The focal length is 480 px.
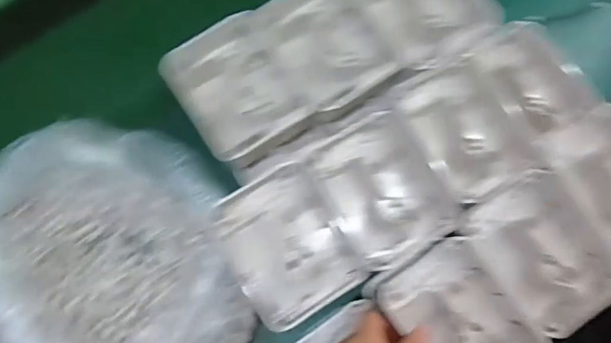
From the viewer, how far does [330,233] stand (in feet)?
1.49

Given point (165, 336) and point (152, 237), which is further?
point (152, 237)

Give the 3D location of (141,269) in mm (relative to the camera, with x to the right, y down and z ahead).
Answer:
(-166, 100, 482)

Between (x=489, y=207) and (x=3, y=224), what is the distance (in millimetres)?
470

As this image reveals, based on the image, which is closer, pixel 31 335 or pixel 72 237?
pixel 31 335

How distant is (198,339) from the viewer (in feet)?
1.42

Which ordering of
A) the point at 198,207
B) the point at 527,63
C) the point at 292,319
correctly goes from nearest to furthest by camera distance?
the point at 292,319 → the point at 198,207 → the point at 527,63

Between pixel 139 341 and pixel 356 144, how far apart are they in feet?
0.90

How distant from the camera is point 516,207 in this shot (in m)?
0.47

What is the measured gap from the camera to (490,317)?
435mm

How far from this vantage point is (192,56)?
458 millimetres

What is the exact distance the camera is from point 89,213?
48.2 centimetres

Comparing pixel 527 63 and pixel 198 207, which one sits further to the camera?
pixel 527 63

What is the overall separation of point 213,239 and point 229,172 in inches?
2.73

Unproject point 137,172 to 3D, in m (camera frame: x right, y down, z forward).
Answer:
(-0.163, 0.001, 0.461)

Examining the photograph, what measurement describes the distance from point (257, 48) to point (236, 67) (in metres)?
0.03

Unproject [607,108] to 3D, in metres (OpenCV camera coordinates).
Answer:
(0.288, -0.060, 0.452)

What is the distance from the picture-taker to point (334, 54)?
475mm

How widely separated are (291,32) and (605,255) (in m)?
0.36

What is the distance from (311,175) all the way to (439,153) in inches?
4.87

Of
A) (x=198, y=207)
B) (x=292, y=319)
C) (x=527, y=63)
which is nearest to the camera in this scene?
(x=292, y=319)

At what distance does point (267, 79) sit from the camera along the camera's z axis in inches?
18.52

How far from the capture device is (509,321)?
431 millimetres
